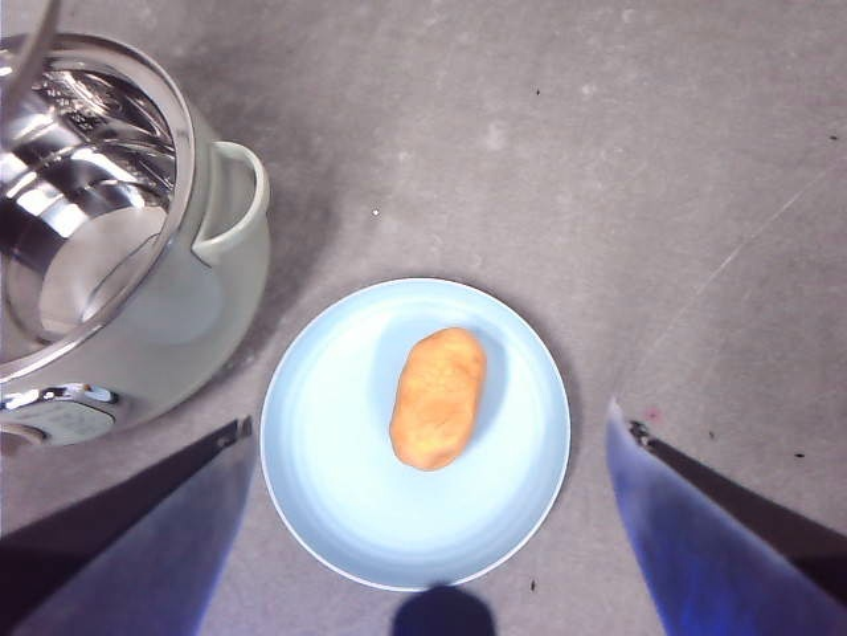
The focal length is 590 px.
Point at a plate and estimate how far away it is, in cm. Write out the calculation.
Location: (395, 526)
Edge pixels: (262, 460), (566, 407)
Size in the image = sqrt((566 - 262)^2 + (460 - 407)^2) = 309 px
Actual size: about 19.8 cm
Distance = focal length * actual size / size in the image = 590 * 19.8 / 309 = 37.8 cm
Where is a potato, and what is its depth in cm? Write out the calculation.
Location: (440, 387)
Edge pixels: (421, 468), (454, 327)
Size in the image = sqrt((454 - 421)^2 + (468 - 327)^2) = 145 px
Actual size: about 8.8 cm
Distance = focal length * actual size / size in the image = 590 * 8.8 / 145 = 35.8 cm
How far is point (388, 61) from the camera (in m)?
0.52
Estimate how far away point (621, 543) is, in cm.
37.1
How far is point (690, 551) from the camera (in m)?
0.10
